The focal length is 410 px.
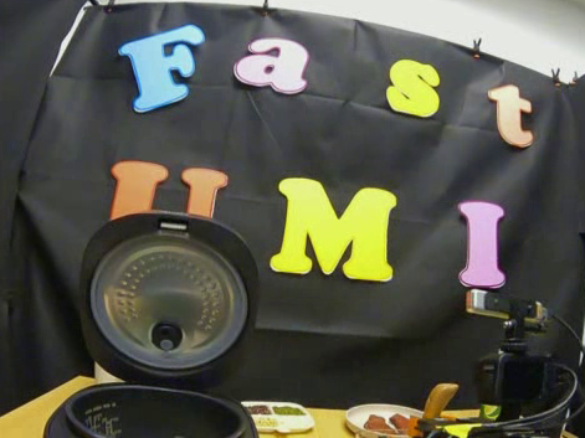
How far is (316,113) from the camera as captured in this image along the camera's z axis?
1169mm

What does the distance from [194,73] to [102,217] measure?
22.27 inches

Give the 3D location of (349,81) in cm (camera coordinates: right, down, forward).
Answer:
(17.8, -51.0, 120.2)

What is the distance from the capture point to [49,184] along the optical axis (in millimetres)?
967

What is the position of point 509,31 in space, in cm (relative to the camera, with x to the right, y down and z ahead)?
(93.5, -99.2, 138.4)

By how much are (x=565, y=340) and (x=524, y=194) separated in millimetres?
572

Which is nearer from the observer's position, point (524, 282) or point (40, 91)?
point (40, 91)

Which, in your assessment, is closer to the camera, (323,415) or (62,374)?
(323,415)

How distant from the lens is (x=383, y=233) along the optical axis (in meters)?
1.124

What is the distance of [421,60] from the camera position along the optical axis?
49.84 inches

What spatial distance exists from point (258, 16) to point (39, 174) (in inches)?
35.87

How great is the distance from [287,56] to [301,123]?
28.2 cm

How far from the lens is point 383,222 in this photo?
1.133 metres

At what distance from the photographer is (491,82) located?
4.226ft

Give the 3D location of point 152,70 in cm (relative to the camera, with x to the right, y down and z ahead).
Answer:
(-43.5, -54.6, 111.6)

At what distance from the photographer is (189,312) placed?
47.3 cm

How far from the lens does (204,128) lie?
1.111 meters

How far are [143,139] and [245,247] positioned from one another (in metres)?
0.776

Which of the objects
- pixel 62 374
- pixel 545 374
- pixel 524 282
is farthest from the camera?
pixel 524 282

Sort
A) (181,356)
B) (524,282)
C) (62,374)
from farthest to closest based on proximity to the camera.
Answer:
(524,282)
(62,374)
(181,356)

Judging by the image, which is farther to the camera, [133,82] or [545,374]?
[133,82]

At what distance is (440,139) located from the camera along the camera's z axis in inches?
47.84

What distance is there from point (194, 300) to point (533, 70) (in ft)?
5.428
